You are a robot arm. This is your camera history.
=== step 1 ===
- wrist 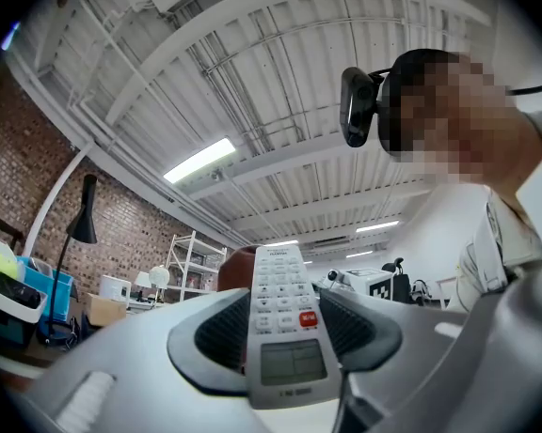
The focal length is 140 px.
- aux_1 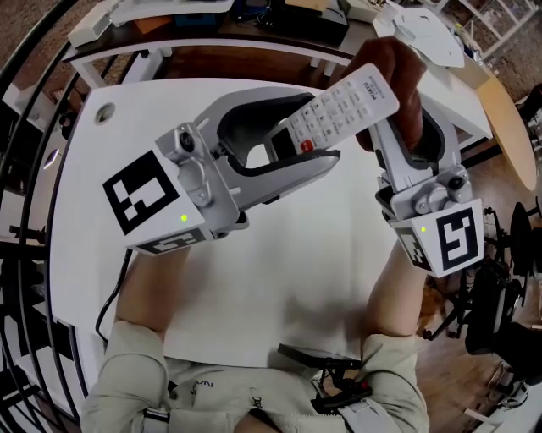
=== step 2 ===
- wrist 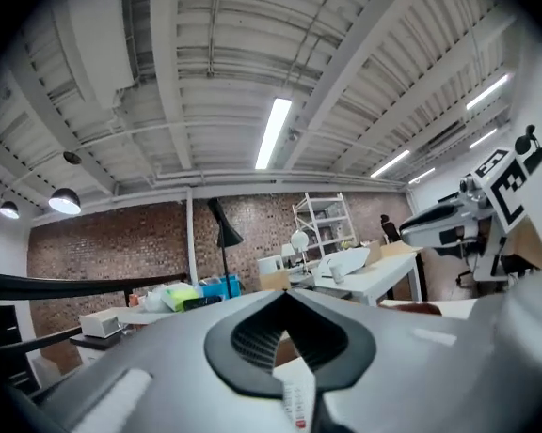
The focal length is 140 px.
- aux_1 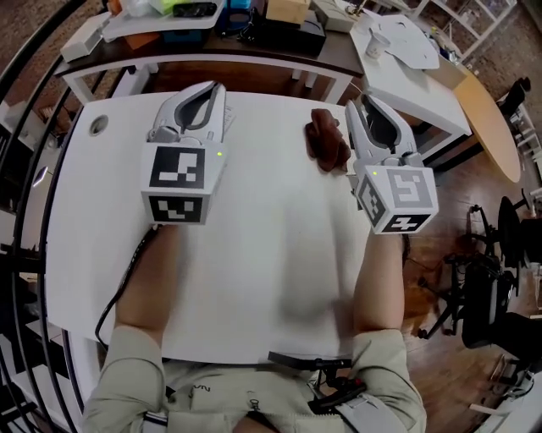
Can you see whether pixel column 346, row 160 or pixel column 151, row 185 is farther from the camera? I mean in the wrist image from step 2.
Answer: pixel column 346, row 160
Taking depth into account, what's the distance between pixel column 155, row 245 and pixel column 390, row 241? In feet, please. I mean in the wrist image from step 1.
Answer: 23.3
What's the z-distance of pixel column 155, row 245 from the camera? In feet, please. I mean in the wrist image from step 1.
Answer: 7.0
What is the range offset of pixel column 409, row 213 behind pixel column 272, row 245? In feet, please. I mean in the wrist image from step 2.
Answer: 6.5
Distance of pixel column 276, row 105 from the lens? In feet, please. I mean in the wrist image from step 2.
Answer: 4.0
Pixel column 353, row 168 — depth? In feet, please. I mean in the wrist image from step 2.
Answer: 12.2
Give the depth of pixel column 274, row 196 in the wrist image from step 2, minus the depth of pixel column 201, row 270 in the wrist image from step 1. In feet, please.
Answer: 2.1
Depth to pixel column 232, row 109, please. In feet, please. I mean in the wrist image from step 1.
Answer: 5.1
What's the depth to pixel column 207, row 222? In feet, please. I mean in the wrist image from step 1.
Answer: 10.7
